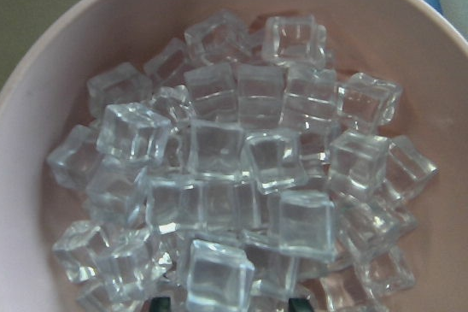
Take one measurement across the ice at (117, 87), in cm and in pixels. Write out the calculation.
True size ~ 2.9 cm
Opposite edges: (89, 99), (145, 76)
Size in the image = sqrt((145 - 89)**2 + (99 - 76)**2) = 61 px
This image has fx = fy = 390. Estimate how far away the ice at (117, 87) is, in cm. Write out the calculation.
Depth = focal length * true size / size in the image = 390 * 2.9 / 61 = 18.5 cm
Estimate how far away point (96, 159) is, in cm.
17.7
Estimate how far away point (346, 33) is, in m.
0.176
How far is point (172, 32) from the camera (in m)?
0.187
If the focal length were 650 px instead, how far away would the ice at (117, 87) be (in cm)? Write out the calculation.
Depth = focal length * true size / size in the image = 650 * 2.9 / 61 = 30.9 cm
